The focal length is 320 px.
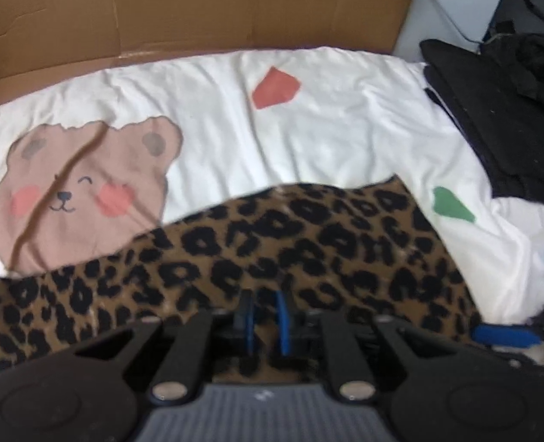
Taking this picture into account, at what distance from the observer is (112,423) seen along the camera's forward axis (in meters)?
0.045

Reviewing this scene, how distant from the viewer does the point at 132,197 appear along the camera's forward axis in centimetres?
24.9

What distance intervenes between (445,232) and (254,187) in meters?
0.180

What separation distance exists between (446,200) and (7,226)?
42.4 cm

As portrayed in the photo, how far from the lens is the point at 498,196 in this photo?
0.977 ft

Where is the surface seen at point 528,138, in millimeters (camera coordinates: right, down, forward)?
(359, -114, 324)

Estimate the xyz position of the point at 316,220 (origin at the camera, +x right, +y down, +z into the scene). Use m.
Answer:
(0.030, 0.000, 0.213)

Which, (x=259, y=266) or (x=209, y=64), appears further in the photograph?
(x=209, y=64)

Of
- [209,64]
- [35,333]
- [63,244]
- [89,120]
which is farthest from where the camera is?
[209,64]

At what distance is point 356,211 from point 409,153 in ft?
0.439

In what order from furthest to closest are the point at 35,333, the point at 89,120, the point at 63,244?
the point at 89,120
the point at 63,244
the point at 35,333

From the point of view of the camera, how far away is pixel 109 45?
39.1cm

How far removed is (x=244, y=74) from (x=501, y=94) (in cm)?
38.8

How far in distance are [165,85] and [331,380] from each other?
0.361 m

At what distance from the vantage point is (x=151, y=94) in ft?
1.051

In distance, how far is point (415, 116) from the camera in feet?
1.146

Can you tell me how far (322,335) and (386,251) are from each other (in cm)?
14.8

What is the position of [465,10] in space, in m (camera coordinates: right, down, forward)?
(0.326, -0.349, 0.367)

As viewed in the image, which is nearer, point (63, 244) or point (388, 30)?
point (63, 244)

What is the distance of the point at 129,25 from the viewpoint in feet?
1.215

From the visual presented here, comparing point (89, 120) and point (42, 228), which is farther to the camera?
point (89, 120)

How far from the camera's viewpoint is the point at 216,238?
196 mm

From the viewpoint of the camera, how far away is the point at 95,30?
1.198 ft
